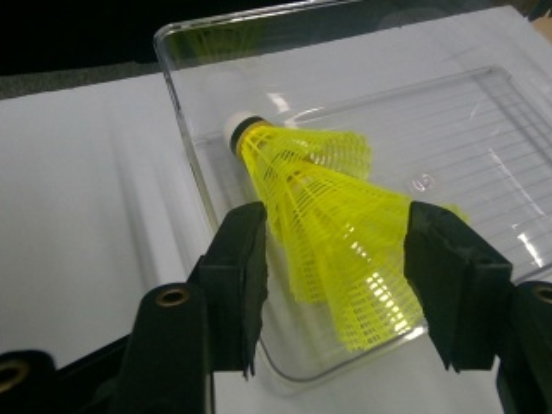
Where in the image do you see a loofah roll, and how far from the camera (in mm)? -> I can't answer that: there isn't a loofah roll in the photo.
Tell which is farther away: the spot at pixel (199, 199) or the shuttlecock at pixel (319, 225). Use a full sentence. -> Comparing the shuttlecock at pixel (319, 225) and the spot at pixel (199, 199), the more distant object is the spot at pixel (199, 199).
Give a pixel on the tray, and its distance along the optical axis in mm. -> (544, 199), 224mm
